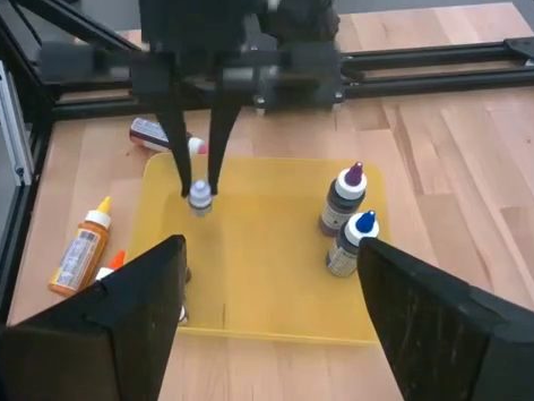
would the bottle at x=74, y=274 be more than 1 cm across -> Yep
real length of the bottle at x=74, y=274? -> It comes to about 11.4 cm.
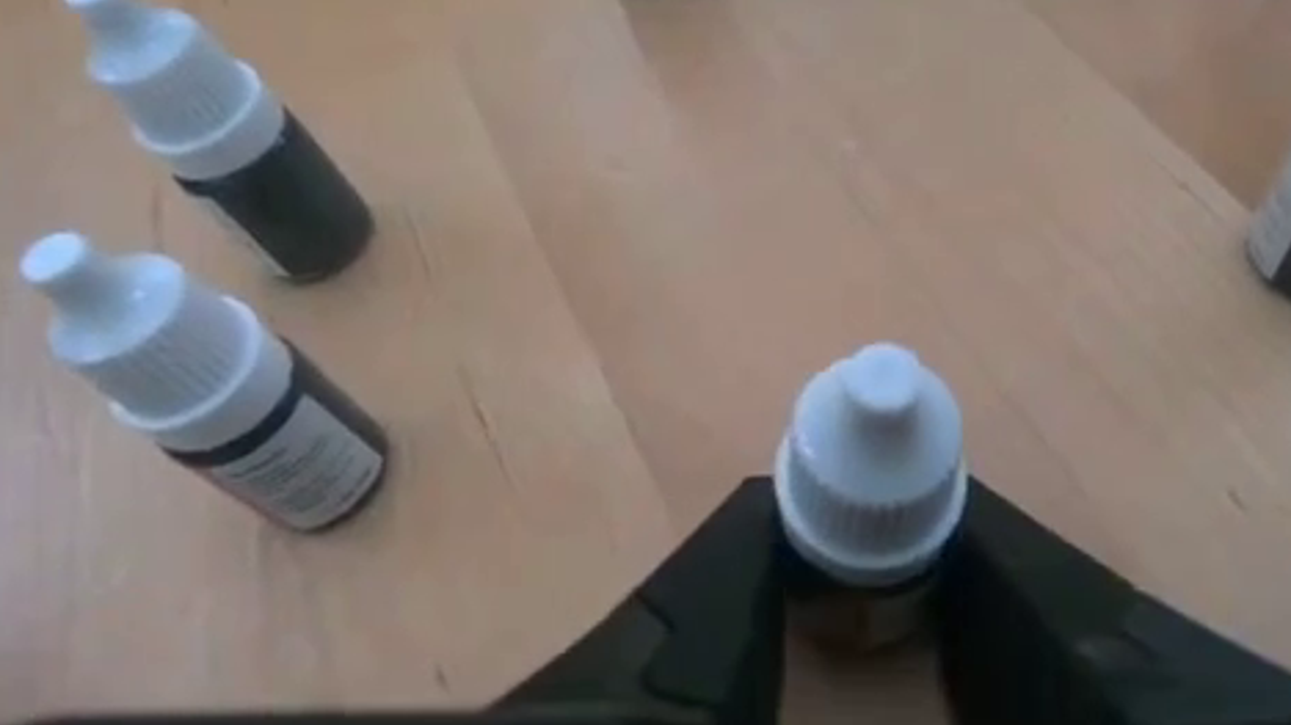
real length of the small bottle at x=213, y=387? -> It comes to about 4.3 cm.
